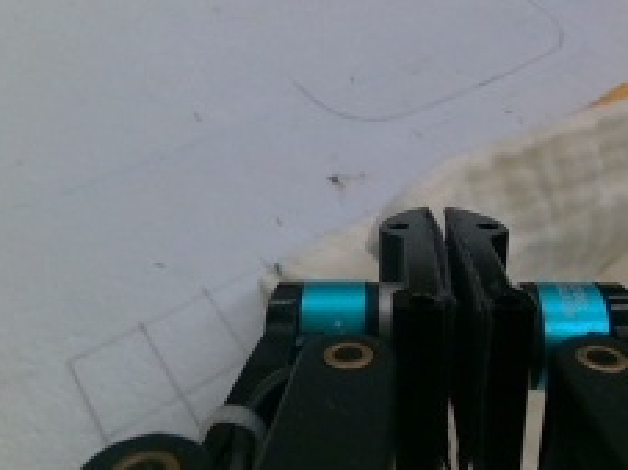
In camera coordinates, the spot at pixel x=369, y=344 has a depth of 7.2 cm.
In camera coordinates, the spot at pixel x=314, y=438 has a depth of 5.8 cm.
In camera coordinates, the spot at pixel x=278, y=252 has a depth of 18.9 cm.
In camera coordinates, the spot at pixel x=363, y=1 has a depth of 29.3 cm.
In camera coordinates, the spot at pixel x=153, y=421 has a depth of 15.2 cm.
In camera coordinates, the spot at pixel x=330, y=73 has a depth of 25.1 cm.
